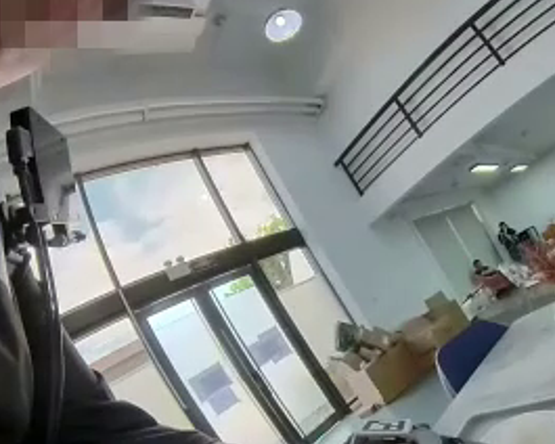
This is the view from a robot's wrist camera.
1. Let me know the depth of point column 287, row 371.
3.805 m
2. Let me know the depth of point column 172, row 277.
3.955 m
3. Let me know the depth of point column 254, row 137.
5.468 m
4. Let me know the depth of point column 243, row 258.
4.443 m
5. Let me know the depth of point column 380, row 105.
4.933 m
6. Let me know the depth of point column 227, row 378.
3.539 m
